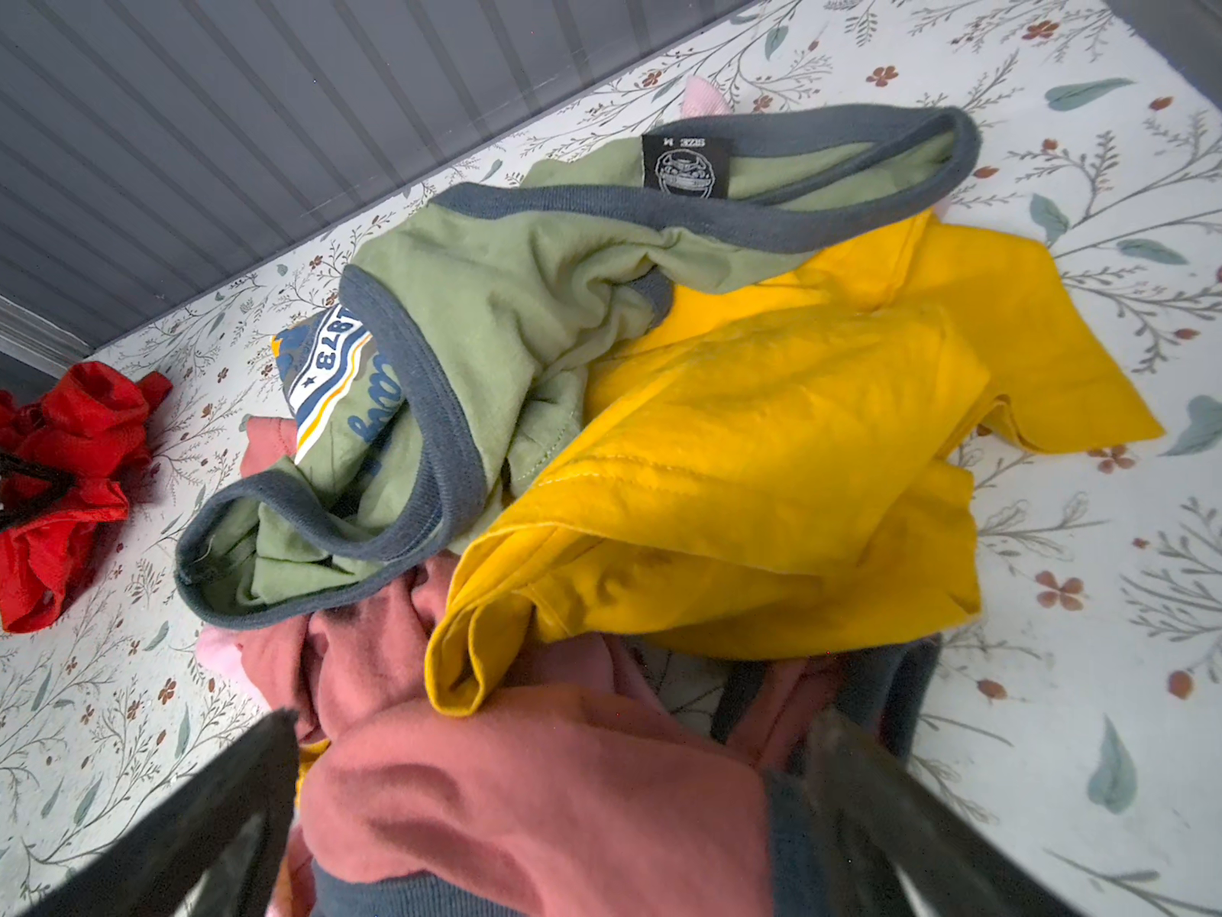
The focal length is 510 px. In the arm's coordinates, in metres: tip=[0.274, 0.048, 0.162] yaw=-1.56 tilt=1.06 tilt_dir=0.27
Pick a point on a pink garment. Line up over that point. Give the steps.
Pink garment: at (557, 800)
Where the gripper would land: (628, 749)
Error right in the picture ≈ -0.017 m
Error up in the picture ≈ -0.011 m
Picture right, in the arm's axes = (cos(yaw), sin(yaw)) = (cos(-1.56), sin(-1.56)) = (0.011, -1.000)
Picture up, in the arm's axes = (-sin(yaw), cos(yaw)) = (1.000, 0.011)
Move = error right × picture right + error up × picture up = -0.017 × (0.011, -1.000) + (-0.011) × (1.000, 0.011) = (-0.011, 0.017) m
New position = tip + move = (0.274, 0.048) + (-0.011, 0.017) = (0.263, 0.065) m
Length of the move = √((-0.011)² + 0.017²) = 0.02025 m
Already lined up (within 0.02 m)? 0.02025 ≥ 0.02, so no
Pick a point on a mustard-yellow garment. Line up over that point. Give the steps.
Mustard-yellow garment: at (745, 520)
Where the gripper would land: (628, 749)
Error right in the picture ≈ 0.040 m
Error up in the picture ≈ 0.053 m
Picture right, in the arm's axes = (cos(yaw), sin(yaw)) = (cos(-1.56), sin(-1.56)) = (0.011, -1.000)
Picture up, in the arm's axes = (-sin(yaw), cos(yaw)) = (1.000, 0.011)
Move = error right × picture right + error up × picture up = 0.040 × (0.011, -1.000) + 0.053 × (1.000, 0.011) = (0.053, -0.039) m
New position = tip + move = (0.274, 0.048) + (0.053, -0.039) = (0.327, 0.009) m
Length of the move = √(0.053² + (-0.039)²) = 0.066 m
Already lined up (within 0.02 m)? 0.066 ≥ 0.02, so no
